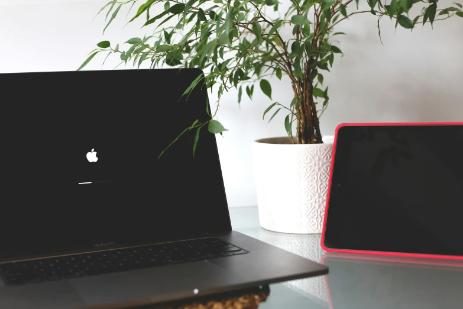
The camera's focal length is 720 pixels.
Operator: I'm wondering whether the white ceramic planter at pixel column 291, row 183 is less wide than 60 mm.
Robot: No.
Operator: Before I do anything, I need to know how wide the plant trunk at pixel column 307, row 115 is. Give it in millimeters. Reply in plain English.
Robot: About 29 mm, judging by the image.
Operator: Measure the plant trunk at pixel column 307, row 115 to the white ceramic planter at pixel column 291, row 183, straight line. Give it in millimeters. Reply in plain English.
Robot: Roughly 103 mm.
